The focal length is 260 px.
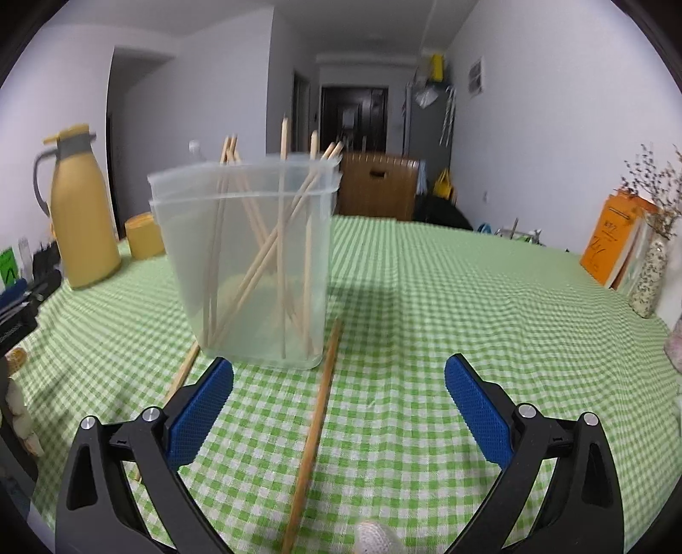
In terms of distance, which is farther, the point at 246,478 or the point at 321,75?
the point at 321,75

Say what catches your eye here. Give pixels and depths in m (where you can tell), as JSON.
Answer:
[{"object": "green-checked tabletop", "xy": [448, 298], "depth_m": 0.344}, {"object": "clear plastic container", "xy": [252, 273]}]

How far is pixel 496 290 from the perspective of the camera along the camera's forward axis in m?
0.369

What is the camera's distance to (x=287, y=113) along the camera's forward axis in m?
2.756

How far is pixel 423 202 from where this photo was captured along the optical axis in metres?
1.807

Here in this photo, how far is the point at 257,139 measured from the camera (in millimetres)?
2373

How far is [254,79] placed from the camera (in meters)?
2.032

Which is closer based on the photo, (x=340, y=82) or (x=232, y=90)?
(x=232, y=90)

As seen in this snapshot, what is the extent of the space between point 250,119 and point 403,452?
2961mm

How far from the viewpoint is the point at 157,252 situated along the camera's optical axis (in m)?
0.448

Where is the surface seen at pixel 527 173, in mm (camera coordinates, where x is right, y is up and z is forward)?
(987, 573, 1025)

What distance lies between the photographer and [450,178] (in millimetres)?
2615

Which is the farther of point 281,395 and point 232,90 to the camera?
point 232,90

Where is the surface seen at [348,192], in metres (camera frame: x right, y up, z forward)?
(0.046, 0.447, 1.259)

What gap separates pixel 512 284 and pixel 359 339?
31.1 cm

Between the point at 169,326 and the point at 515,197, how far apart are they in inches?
63.25

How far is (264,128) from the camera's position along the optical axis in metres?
2.304

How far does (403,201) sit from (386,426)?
1188mm
